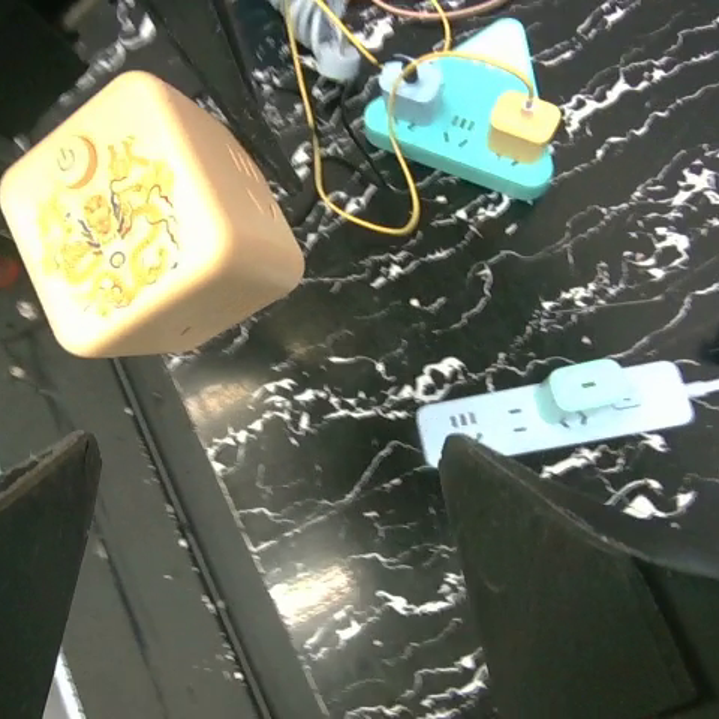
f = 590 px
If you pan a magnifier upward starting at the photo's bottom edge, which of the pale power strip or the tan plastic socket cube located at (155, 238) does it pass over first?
the pale power strip
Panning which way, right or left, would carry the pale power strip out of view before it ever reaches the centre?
left
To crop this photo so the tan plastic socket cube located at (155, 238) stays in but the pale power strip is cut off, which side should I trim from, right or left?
right
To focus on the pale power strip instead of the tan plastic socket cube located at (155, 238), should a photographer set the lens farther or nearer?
farther
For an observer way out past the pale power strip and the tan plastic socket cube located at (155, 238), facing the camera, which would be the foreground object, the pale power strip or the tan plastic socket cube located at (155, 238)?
the pale power strip
